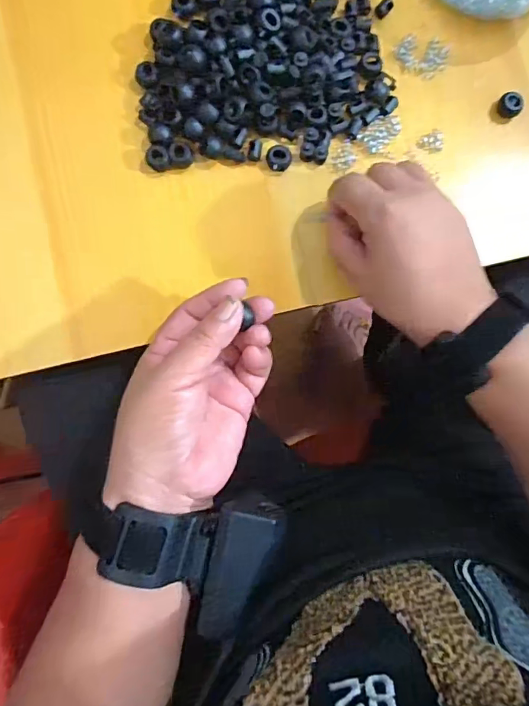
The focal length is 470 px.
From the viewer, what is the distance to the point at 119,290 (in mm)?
333

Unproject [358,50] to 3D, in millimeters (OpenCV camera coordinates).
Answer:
(68, -218, 319)

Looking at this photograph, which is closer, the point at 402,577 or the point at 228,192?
the point at 402,577

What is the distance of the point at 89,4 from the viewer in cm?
33.1

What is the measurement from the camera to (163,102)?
31.6 cm

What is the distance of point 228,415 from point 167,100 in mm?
215

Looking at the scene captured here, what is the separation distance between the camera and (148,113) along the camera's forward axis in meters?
0.319

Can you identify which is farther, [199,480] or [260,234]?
[260,234]

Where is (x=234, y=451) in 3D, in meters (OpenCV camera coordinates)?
(-0.017, 0.058, 0.290)

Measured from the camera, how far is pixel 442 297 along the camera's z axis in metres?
0.252

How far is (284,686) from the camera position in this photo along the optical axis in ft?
0.733

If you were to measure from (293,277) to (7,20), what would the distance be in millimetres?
272

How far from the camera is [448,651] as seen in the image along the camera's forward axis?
214 millimetres

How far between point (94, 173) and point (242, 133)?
0.348 feet

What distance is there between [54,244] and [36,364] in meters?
0.082

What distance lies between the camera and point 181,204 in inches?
13.12

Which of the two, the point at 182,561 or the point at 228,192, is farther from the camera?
the point at 228,192

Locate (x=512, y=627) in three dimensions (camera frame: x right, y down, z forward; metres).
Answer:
(0.125, 0.137, 0.239)

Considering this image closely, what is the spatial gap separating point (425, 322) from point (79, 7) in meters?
0.328

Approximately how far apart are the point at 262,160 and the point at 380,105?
3.69 inches

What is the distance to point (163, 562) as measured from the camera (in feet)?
0.837
